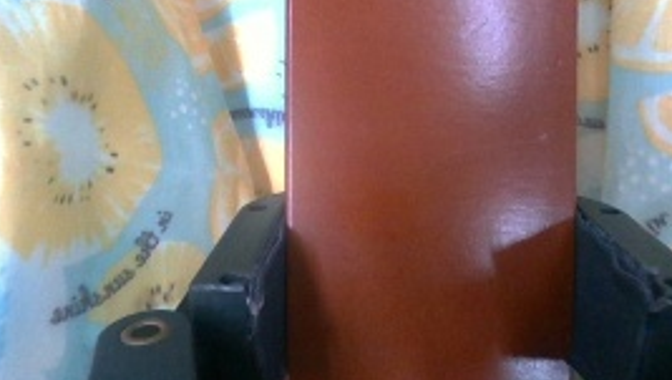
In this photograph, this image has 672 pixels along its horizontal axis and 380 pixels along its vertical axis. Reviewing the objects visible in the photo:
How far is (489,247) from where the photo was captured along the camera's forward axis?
0.088m

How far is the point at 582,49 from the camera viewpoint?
161 mm

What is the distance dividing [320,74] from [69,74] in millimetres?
46

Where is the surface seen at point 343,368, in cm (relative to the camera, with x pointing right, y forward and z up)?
(0.1, 8.9, -3.0)

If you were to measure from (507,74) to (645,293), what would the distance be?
0.040 meters

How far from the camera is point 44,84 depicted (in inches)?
3.79

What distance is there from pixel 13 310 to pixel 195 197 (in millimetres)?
49

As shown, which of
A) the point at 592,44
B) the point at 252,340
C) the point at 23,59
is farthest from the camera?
the point at 592,44

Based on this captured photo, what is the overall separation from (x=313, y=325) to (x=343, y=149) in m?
0.030

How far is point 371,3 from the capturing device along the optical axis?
9.1 centimetres

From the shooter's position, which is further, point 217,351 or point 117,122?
point 117,122

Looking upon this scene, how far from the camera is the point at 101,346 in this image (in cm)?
6.6

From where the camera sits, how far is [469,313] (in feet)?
0.289

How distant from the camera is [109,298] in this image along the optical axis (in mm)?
114

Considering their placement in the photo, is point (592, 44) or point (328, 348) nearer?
point (328, 348)

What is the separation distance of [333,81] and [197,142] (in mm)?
56

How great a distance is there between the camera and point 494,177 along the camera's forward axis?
8.9cm

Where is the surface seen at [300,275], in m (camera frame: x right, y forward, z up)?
(-0.006, 0.090, -0.014)

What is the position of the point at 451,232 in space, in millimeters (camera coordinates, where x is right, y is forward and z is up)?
(19, 89, -7)

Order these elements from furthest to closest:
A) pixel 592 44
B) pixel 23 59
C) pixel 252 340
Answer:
pixel 592 44
pixel 23 59
pixel 252 340

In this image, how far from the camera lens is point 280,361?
0.282ft

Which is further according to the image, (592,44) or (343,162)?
(592,44)
